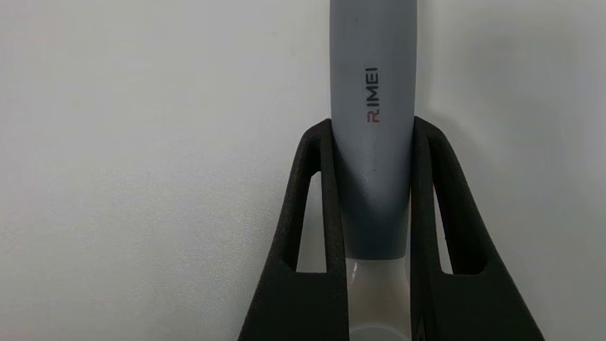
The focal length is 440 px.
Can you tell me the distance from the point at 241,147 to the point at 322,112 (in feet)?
0.120

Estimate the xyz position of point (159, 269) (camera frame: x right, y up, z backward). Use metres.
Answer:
(-0.056, -0.039, -0.177)

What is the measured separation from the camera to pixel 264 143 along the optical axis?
0.182 meters

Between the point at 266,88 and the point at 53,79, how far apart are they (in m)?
0.091

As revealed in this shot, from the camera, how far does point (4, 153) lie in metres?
0.186

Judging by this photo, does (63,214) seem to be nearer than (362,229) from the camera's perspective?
No

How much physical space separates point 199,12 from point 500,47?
0.436 feet

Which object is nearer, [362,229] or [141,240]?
[362,229]

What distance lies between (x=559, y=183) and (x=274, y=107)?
12.3 cm

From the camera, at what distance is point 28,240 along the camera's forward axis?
0.181 m

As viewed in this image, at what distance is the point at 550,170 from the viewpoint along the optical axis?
0.176 metres

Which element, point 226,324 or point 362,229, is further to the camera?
point 226,324

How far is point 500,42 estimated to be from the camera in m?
0.184

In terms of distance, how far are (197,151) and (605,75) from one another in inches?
7.01

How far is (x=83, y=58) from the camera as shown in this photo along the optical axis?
0.626 feet

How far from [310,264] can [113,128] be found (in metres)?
0.099

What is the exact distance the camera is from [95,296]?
0.581 ft

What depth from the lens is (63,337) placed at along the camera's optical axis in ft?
0.576

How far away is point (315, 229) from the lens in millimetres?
172

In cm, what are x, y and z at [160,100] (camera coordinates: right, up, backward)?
(-6.0, 3.0, -18.7)

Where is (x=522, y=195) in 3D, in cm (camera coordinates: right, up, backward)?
(9.1, -1.0, -17.5)
